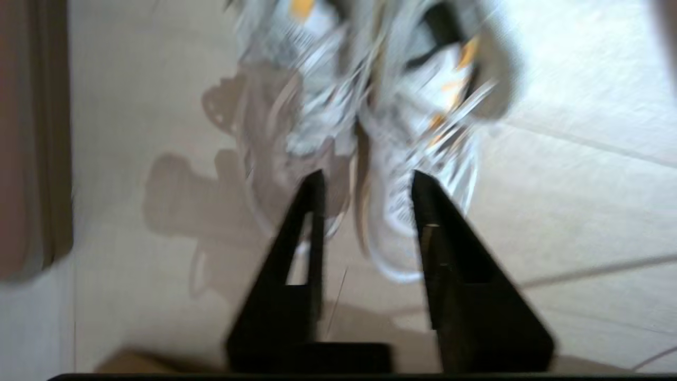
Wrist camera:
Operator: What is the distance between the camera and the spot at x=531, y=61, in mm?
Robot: It's roughly 372 mm from the lens.
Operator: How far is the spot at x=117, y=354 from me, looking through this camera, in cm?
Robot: Somewhere near 51.1 cm.
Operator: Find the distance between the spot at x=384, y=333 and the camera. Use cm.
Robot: It's about 49.9 cm away.
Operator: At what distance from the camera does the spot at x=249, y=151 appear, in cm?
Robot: 42.0 cm, roughly.
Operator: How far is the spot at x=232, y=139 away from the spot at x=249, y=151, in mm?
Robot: 29 mm
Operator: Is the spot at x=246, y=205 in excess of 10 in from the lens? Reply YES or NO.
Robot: YES
